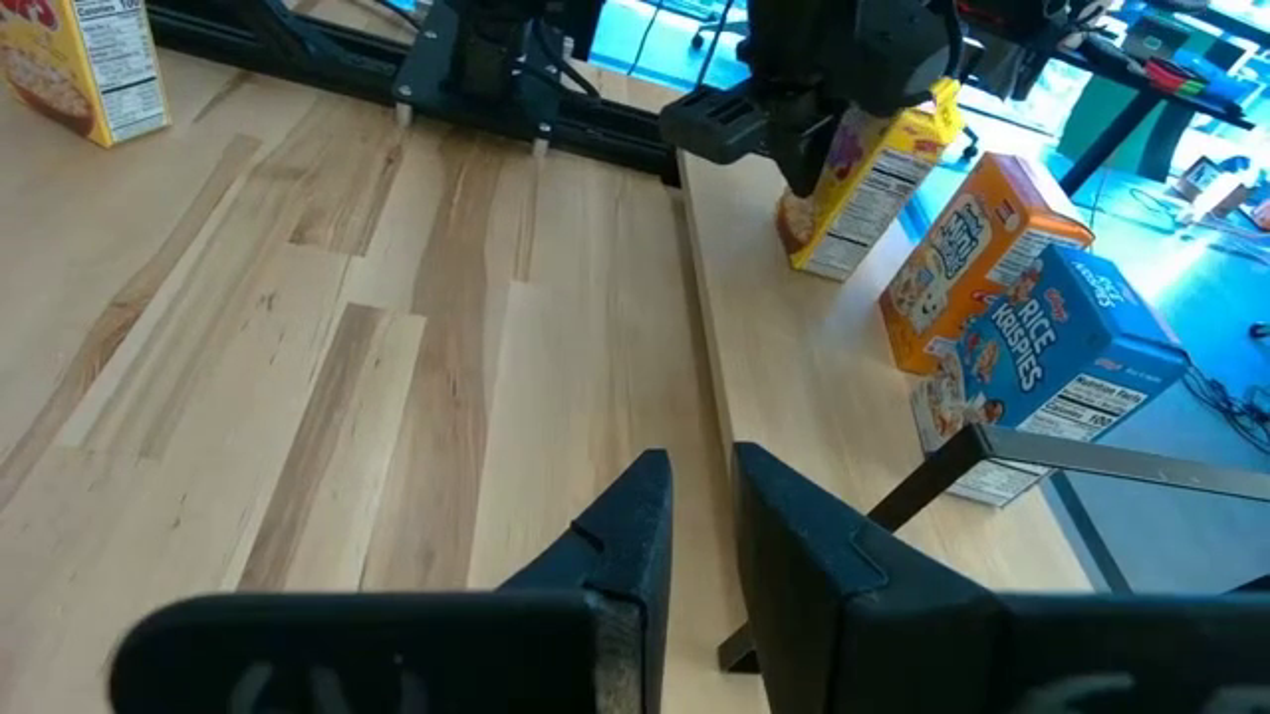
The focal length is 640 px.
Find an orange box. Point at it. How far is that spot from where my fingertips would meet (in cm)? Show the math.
Where the fingertips would meet: pixel (707, 467), depth: about 10.9 cm
Orange box: pixel (1007, 215), depth: about 34.3 cm
Ahead = object depth - fingertip depth = 34.3 - 10.9 = 23.4 cm
Right of the fingertips: about 18.4 cm
Down from the fingertips: about -9.5 cm
Straight-line distance = sqrt(ahead^2 + right^2 + down^2) = sqrt(23.4^2 + 18.4^2 + (-9.5)^2) = 31.2 cm
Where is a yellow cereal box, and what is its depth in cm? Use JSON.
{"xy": [76, 46], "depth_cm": 34.0}
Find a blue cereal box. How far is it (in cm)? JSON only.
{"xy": [1064, 357], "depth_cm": 28.6}
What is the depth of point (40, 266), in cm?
31.7
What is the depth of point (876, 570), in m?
0.06
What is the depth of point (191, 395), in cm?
29.8
